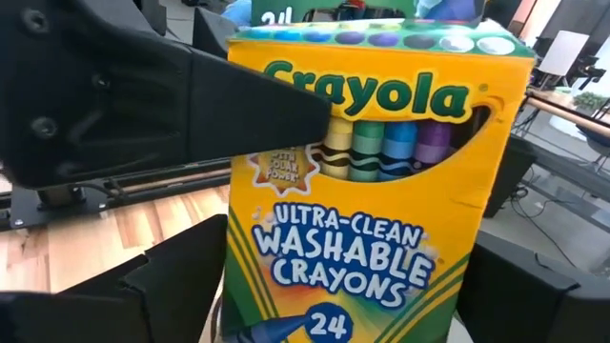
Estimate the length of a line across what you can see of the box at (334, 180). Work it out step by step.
True size ≈ 6.6 cm
Edge pixels: (231, 178), (492, 185)
Apparent size = √((492 - 231)² + (185 - 178)²) = 261 px
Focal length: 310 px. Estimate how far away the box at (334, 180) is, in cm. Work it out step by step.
Distance from the camera = focal length × true size / apparent size = 310 × 6.6 / 261 = 7.8 cm
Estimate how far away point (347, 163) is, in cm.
7.9
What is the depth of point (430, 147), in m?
0.07
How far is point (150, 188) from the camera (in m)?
0.60
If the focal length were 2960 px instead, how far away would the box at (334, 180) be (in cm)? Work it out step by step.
Distance from the camera = focal length × true size / apparent size = 2960 × 6.6 / 261 = 74.9 cm
